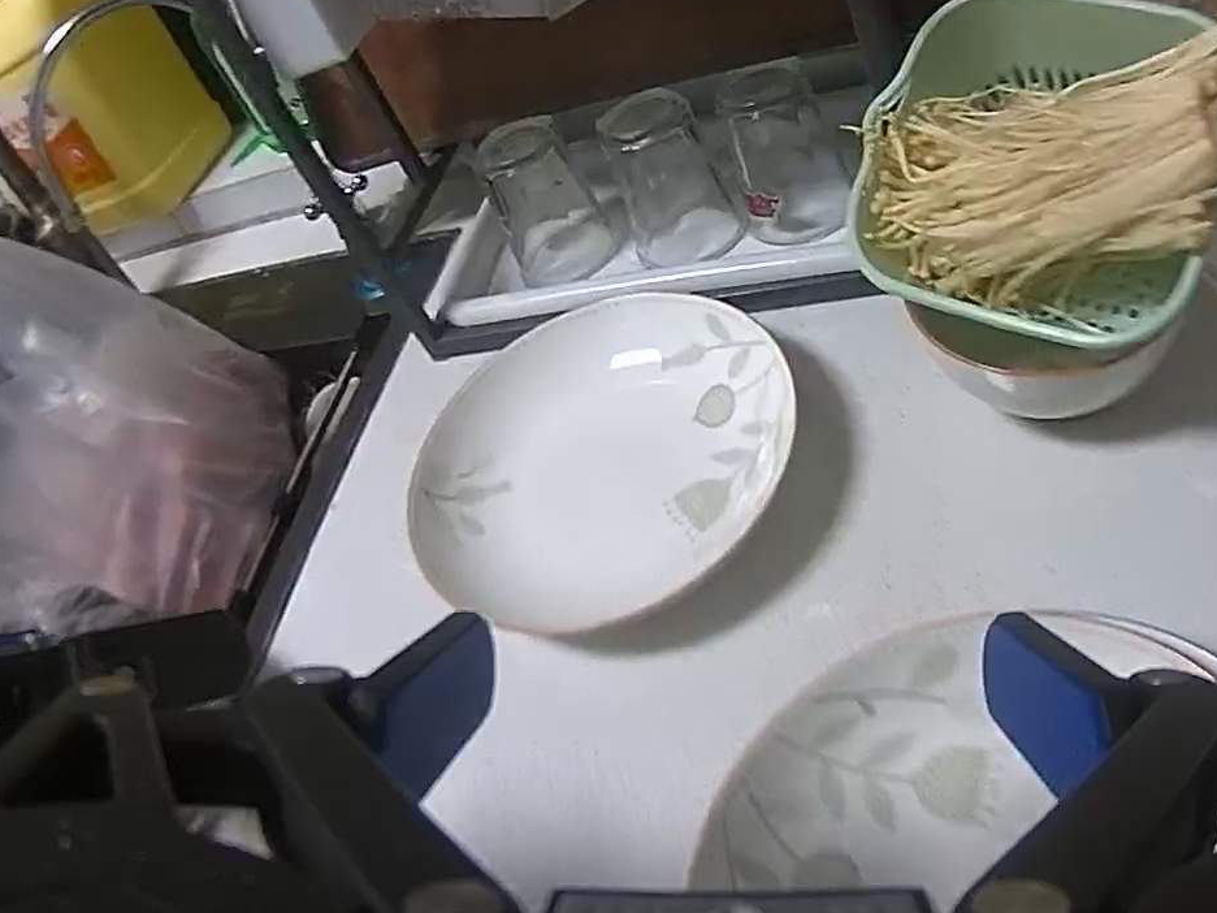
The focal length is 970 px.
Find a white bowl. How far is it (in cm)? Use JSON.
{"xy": [619, 446], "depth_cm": 44.4}
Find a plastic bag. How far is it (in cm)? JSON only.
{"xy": [85, 446], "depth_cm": 44.3}
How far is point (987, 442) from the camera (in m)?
0.39
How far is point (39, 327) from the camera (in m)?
0.44
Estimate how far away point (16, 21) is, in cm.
57.6
